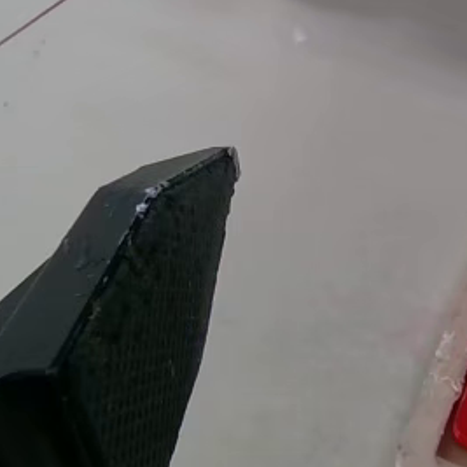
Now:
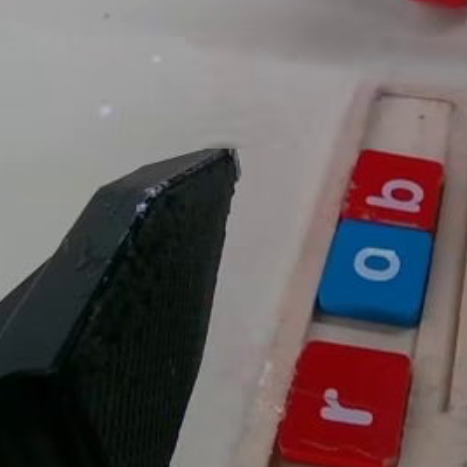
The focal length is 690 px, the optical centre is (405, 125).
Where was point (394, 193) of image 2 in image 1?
out of view
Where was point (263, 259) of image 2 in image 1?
[449, 220]
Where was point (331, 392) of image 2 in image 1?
out of view
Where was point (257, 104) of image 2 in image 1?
[456, 55]
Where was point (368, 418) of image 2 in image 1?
out of view
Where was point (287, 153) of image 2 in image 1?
out of view
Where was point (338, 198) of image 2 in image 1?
out of view
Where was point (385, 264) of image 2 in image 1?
out of view
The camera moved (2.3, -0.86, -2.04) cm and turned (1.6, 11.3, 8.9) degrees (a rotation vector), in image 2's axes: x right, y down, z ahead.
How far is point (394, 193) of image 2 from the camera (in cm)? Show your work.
In image 1: out of view, so can't triangulate
Estimated depth ~ 23.2 cm
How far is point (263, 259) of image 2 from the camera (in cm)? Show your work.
In image 1: (449, 220)
Lens distortion: small
With the camera's turn undone = (449, 220) rotated by (-1.6, -11.3, -8.9) degrees = (329, 243)
Shift in x = 329 - 263 = 66 px
Pixels from centre = 329 - 405 = -76 px
Depth = (focal length * move right - pixels from centre * move ahead) / shift = (690 * 2.3 - (-76) * (-2.04)) / 66 = (1587 - 155.04) / 66 = 1431.96 / 66 = 21.7 cm
